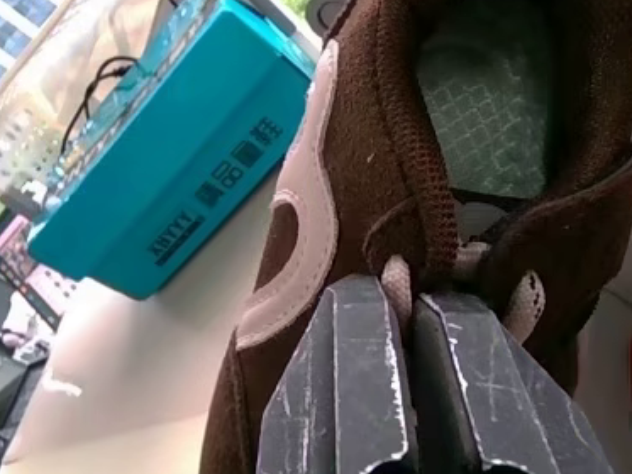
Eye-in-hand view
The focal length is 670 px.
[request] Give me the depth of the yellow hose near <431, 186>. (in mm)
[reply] not in the image
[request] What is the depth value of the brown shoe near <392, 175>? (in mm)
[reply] 101
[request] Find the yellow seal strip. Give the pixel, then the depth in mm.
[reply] not found
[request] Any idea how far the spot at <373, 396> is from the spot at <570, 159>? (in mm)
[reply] 61
